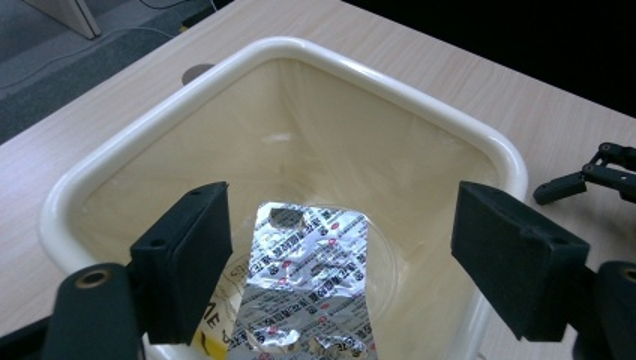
- Quick one: the surface at (110,84) nearer the lens than the surface at (75,65)? (Y/N)
- Y
- Checking: how far is the surface at (405,165) from my camera right now? Tell me briefly.
- About 0.202 m from the camera.
- Could you estimate how far the surface at (72,98) is from the camera? Tell me briefly.
- It's 1.199 m away.
- Please determine how far apart the surface at (525,158) and the surface at (110,84) are. Tell me briefly.
- Roughly 0.464 m.
- How far is the surface at (26,276) located from the surface at (75,65)? Tell me briefly.
- Around 1.392 m, point to point.
